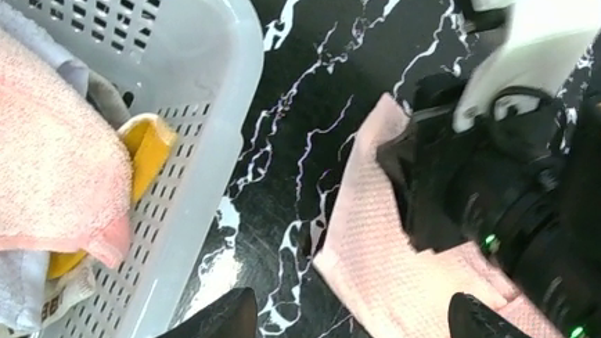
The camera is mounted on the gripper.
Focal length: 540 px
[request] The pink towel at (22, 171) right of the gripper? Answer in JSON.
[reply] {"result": false}
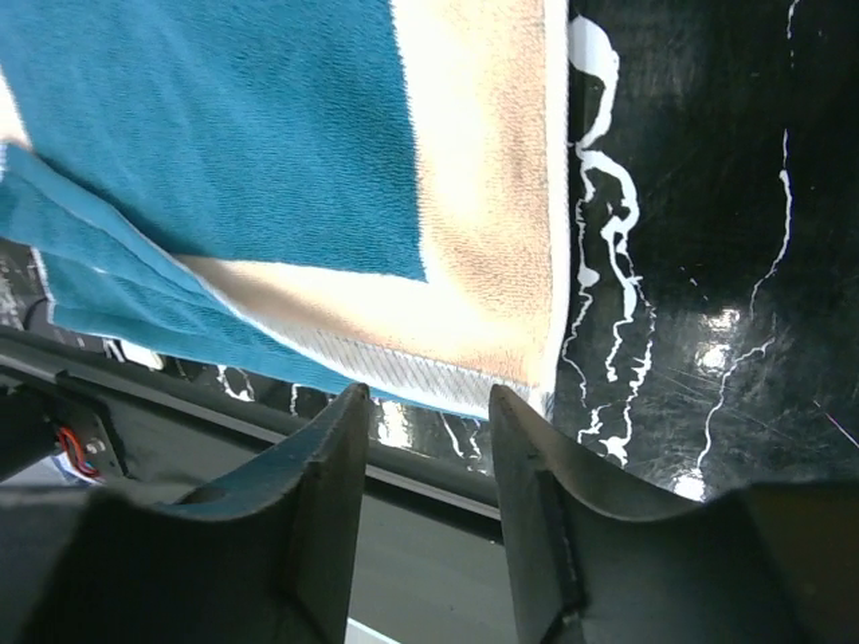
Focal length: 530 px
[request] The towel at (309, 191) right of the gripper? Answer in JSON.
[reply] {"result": false}
